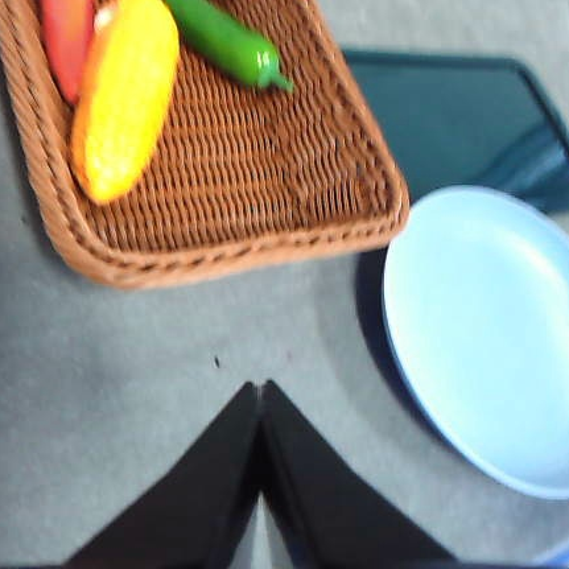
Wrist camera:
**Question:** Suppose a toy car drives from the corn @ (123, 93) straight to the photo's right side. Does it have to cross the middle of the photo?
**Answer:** yes

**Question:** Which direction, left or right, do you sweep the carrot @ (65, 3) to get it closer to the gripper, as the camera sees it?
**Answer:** right

